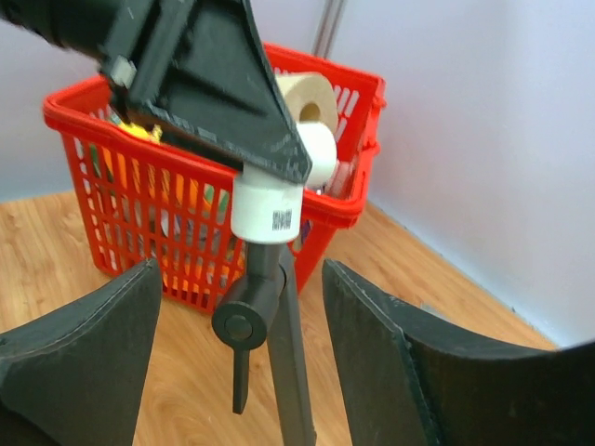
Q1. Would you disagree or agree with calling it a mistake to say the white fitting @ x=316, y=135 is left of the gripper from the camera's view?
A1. Agree

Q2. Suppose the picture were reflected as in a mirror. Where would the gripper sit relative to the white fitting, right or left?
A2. Right

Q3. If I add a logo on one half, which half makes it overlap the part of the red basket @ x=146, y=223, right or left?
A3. Left

